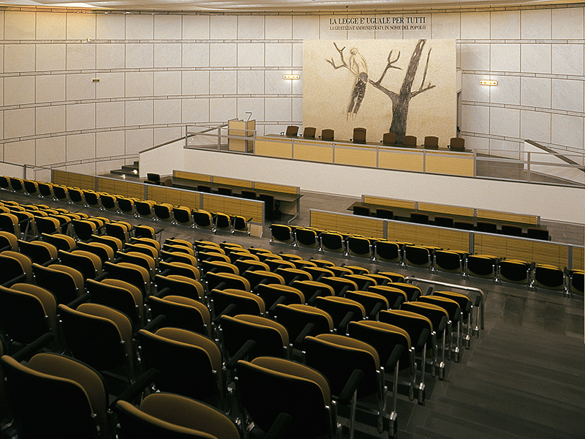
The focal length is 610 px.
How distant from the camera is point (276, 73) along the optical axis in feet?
71.4

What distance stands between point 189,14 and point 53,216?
1335cm

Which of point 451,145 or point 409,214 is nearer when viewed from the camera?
point 409,214

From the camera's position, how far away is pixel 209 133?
19.3 metres

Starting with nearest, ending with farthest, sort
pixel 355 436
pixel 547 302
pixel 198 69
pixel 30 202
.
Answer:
pixel 355 436 < pixel 547 302 < pixel 30 202 < pixel 198 69

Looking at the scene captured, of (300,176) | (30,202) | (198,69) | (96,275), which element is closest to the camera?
(96,275)

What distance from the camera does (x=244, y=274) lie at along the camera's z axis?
6.37 meters

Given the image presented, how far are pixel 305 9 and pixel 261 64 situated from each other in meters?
2.43

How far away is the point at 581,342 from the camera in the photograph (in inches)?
283

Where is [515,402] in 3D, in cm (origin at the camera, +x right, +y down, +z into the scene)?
(164, 135, 453)

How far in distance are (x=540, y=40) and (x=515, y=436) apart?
1677cm

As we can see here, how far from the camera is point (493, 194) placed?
15.1 metres

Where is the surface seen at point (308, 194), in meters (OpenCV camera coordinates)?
(0.45, -0.73, 17.64)

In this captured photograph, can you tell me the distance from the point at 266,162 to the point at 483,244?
847 cm

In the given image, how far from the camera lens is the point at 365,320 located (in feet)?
16.9

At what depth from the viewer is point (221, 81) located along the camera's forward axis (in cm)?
2153

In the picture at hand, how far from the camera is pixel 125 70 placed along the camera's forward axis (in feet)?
66.0

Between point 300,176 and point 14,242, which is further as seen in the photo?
point 300,176

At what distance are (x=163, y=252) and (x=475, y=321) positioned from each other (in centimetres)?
406

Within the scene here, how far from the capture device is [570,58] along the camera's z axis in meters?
17.5

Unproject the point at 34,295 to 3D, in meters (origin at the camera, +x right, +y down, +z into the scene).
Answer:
(-1.78, 0.52, 4.15)

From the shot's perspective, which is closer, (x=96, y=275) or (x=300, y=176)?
(x=96, y=275)

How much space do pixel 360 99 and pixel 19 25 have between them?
1071 cm
